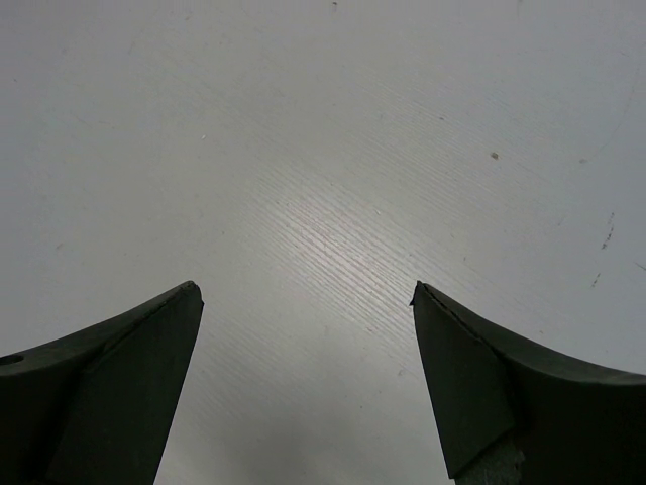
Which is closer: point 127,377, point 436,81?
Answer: point 127,377
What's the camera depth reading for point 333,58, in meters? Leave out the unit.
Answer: 0.359
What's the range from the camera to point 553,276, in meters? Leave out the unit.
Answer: 0.311
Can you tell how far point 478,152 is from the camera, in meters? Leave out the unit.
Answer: 0.335
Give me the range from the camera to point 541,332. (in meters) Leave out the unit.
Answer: 0.303
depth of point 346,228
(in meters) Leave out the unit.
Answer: 0.325
